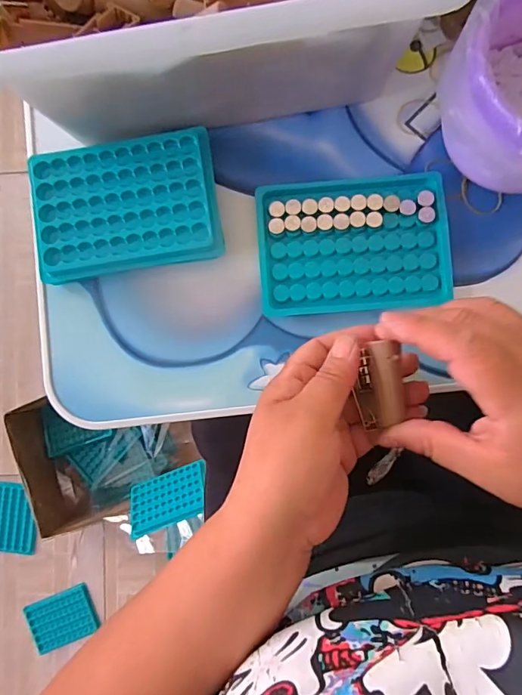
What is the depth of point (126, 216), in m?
0.31
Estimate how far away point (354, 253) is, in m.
0.31
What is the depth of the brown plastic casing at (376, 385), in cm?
25.8
